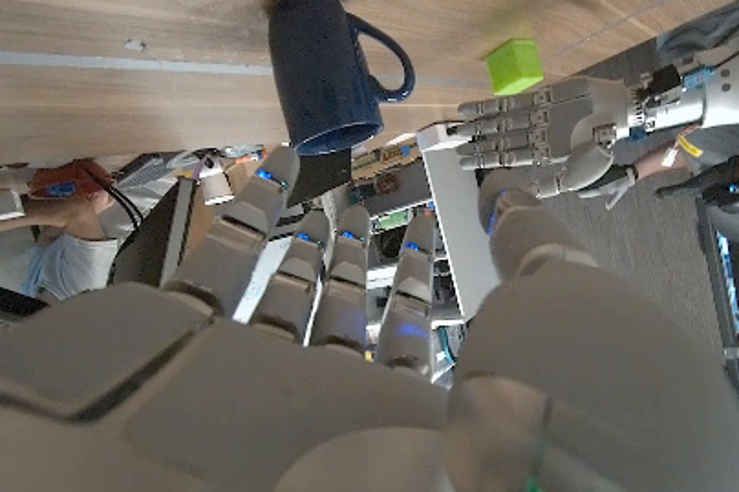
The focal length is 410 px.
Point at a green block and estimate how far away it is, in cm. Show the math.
Pixel: (513, 61)
Edge pixels: (490, 71), (538, 60)
Span in the image = √((538 - 490)² + (71 - 60)²) = 49 px
Real span ≈ 6.8 cm
Distance from the camera = focal length · real span / span in the image = 410 · 6.8 / 49 = 56.9 cm
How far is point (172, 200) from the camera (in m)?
0.70
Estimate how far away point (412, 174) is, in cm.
270.7
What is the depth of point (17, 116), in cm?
37.1
